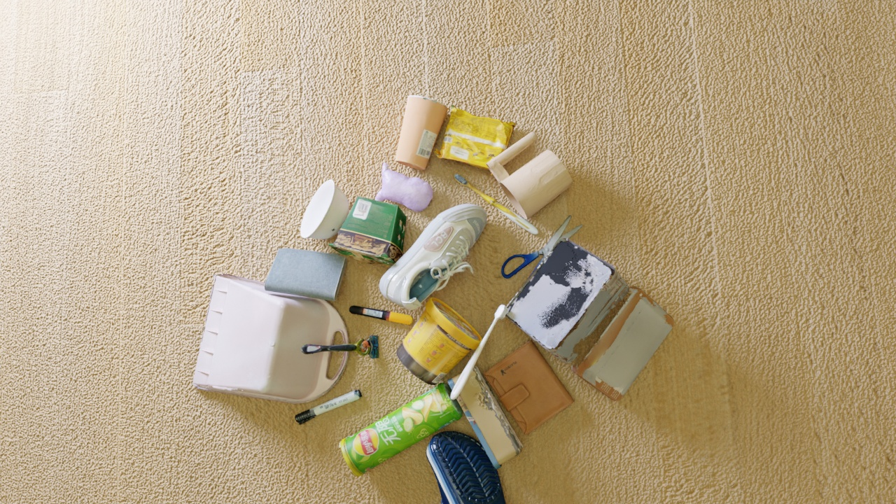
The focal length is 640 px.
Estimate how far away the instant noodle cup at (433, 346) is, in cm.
112.1
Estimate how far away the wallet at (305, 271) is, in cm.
118.6
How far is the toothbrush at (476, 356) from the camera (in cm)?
108.0
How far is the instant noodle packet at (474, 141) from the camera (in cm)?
119.0
